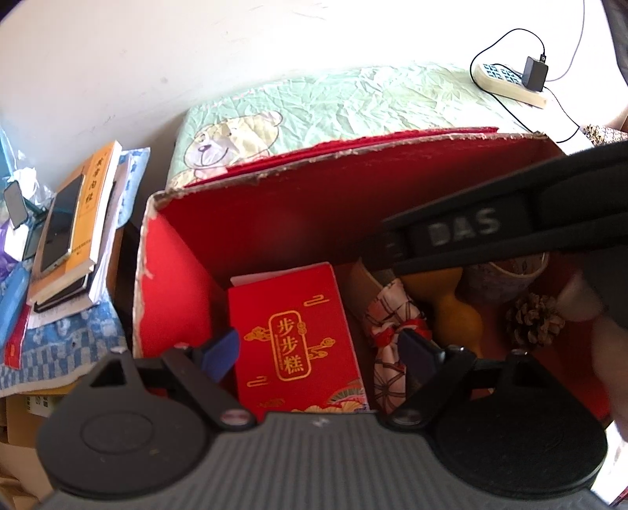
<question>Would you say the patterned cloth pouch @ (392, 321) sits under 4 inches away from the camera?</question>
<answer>nope</answer>
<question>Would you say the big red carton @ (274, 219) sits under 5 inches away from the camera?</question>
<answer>nope</answer>
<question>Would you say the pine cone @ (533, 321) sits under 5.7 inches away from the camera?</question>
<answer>nope</answer>
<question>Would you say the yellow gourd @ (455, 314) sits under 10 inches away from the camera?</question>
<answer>yep</answer>
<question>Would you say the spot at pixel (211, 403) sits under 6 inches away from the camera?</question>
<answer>yep</answer>
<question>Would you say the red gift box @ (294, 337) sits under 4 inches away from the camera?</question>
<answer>nope</answer>
